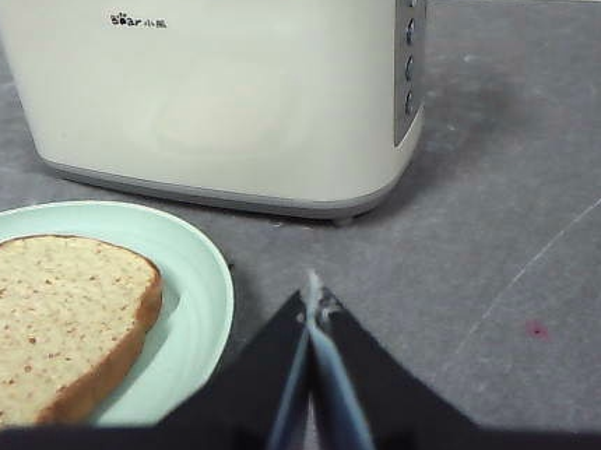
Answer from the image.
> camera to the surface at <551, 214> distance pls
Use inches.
Estimated at 14.4 inches.
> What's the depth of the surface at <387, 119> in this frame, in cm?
I'd say 33.7 centimetres.
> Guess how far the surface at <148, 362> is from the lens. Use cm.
About 29.3 centimetres from the camera.
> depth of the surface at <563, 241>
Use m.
Depth: 0.346 metres.
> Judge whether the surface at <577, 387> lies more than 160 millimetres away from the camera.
yes
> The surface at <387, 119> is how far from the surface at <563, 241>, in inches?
Around 4.6 inches, point to point.
